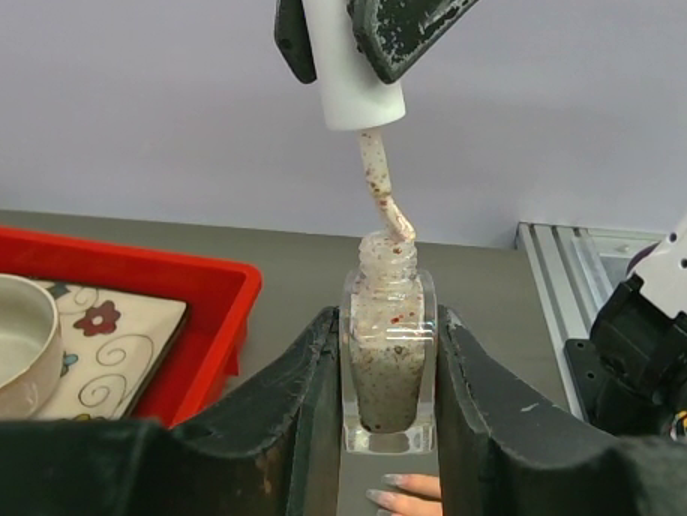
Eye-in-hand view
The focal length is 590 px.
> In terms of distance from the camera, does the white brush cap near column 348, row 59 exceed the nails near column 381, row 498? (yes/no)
No
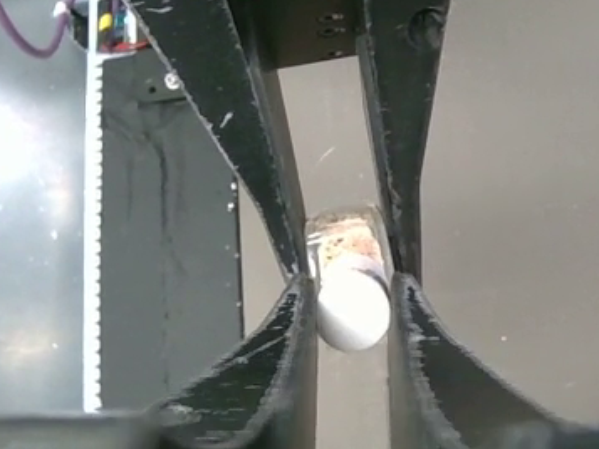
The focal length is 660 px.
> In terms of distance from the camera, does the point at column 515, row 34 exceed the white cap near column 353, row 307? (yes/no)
Yes
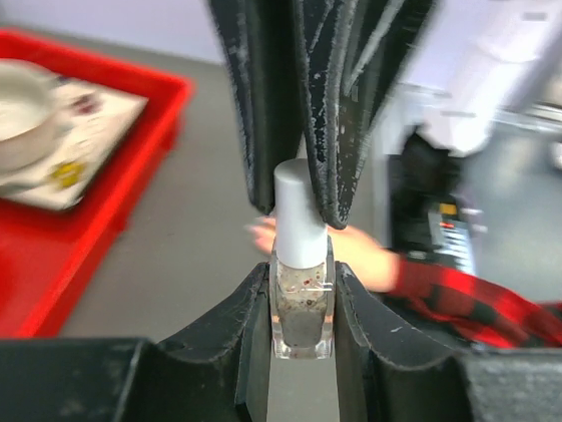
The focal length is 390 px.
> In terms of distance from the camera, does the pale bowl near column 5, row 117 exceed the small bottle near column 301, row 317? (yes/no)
Yes
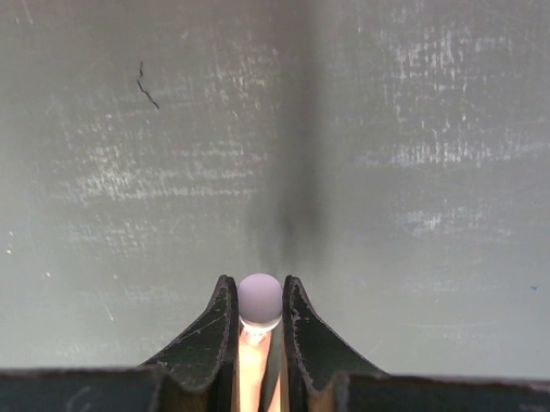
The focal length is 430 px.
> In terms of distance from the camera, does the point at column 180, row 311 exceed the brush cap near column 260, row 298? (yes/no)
Yes
